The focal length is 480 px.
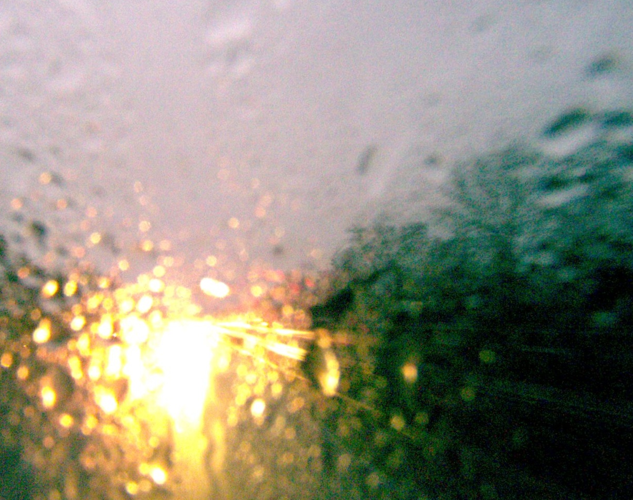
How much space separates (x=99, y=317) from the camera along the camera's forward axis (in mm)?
59502

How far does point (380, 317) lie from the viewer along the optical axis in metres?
52.5

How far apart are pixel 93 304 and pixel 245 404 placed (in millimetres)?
55877

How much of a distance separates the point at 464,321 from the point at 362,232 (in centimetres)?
1441

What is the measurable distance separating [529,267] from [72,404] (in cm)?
3034

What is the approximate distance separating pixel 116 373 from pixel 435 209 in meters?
25.8

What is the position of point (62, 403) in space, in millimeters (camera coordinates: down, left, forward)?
(3073, 5111, 8515)

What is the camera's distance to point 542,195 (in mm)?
33279

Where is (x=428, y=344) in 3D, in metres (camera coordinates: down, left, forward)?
(1.70, -1.83, 9.17)

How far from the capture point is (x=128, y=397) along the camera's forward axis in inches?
369

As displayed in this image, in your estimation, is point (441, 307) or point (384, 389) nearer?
point (384, 389)

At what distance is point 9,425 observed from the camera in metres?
6.47

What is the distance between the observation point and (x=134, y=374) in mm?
13367

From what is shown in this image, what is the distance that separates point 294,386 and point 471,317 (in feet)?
95.0

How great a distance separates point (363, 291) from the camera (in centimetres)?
5767

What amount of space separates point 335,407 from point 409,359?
2386mm

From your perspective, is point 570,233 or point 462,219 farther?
point 462,219

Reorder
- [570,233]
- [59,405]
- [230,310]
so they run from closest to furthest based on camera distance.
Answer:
[59,405], [570,233], [230,310]

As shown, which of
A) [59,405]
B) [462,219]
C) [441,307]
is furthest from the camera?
[441,307]

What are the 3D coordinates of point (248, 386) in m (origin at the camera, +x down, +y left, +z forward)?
(3.29, 1.64, 11.37)

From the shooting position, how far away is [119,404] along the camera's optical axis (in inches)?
338

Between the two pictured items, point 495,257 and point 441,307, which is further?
point 441,307

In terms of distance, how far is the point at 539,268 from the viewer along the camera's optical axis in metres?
34.4
